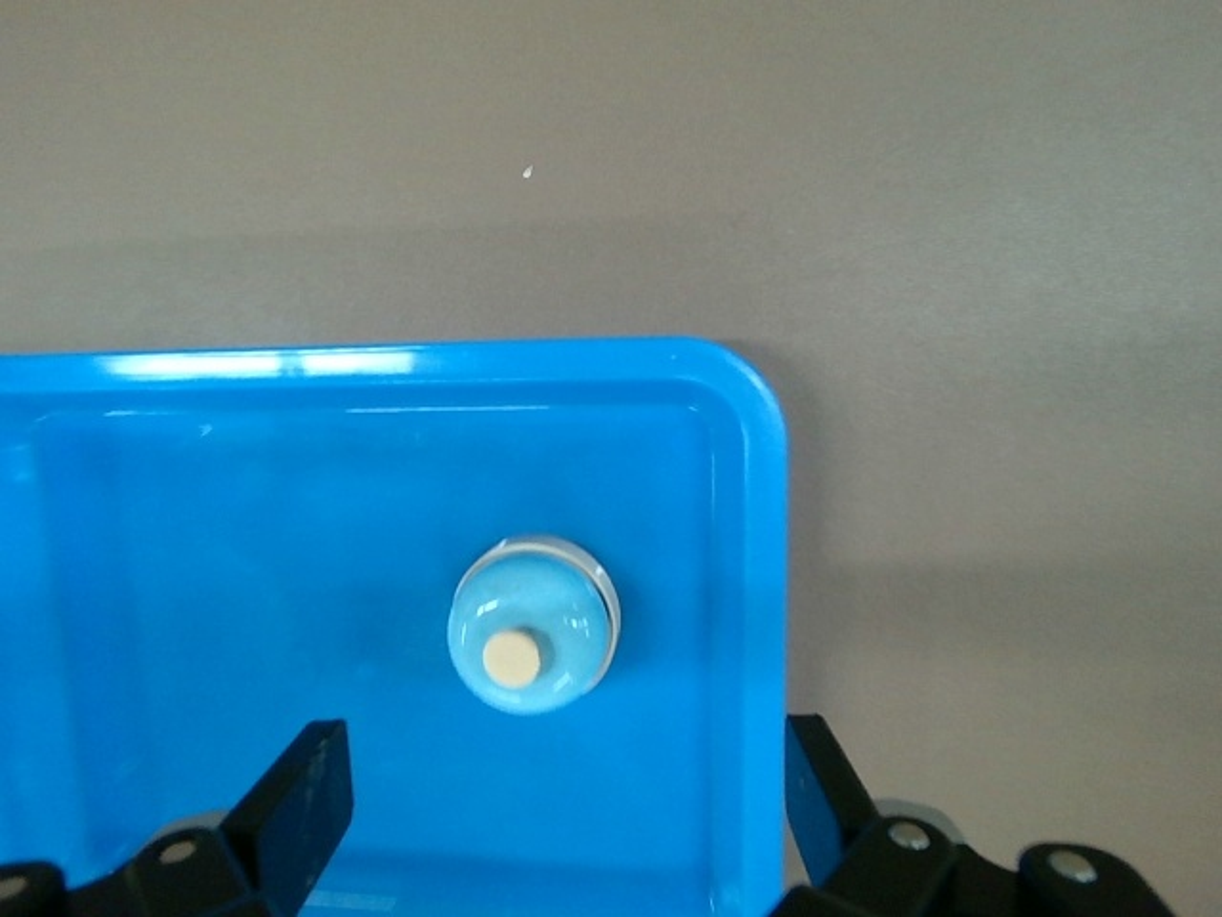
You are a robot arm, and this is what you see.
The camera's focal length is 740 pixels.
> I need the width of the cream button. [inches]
I'd put it at 0.8 inches.
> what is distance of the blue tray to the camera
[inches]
Roughly 11.8 inches from the viewpoint.
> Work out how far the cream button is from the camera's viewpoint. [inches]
9.7 inches or so.
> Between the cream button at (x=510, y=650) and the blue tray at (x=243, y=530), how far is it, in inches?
About 5.2 inches apart.
